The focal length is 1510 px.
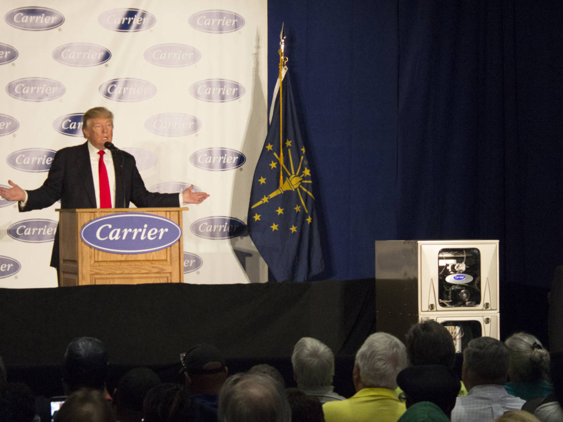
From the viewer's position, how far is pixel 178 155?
14482mm

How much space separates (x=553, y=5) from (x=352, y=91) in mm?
2214

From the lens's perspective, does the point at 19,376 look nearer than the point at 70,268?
Yes

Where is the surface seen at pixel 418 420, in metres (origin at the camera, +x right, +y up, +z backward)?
(0.39, -0.60, -4.31)

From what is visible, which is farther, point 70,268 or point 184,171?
point 184,171

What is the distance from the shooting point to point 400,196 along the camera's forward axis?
1519 centimetres

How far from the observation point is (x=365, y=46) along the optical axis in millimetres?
15205

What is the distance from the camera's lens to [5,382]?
4.52m

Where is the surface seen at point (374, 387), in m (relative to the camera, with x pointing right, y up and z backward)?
(0.36, -0.68, -5.77)

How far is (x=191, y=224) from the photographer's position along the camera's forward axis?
14.5 metres

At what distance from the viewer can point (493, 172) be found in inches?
601

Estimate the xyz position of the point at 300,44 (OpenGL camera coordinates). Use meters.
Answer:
(0.19, 1.65, -14.92)

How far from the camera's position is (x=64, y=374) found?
6065 millimetres

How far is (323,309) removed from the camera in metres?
11.0

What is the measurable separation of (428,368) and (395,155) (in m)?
10.5

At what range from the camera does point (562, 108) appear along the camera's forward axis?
46.0 feet

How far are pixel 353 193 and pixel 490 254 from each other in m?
5.02

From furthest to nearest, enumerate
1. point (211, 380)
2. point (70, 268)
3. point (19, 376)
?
point (70, 268)
point (19, 376)
point (211, 380)

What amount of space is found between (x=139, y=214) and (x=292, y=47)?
5.78 metres

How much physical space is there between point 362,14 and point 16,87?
365 cm

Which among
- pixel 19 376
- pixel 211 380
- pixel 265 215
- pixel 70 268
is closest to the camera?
pixel 211 380

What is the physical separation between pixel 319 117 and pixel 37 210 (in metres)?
3.01

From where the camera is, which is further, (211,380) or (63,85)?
(63,85)
